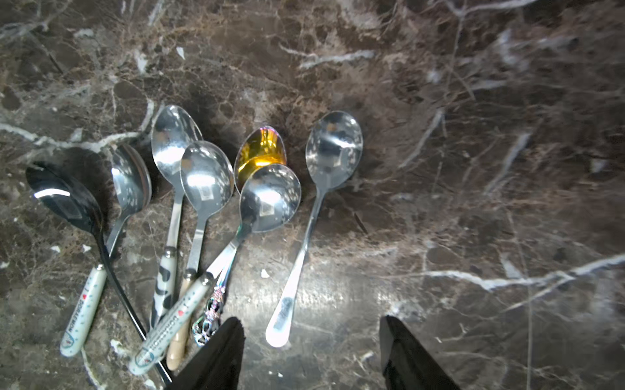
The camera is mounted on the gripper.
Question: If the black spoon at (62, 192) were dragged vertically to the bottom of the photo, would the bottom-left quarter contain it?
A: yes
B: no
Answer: A: yes

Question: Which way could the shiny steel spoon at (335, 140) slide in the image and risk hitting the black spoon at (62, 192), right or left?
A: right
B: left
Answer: B: left

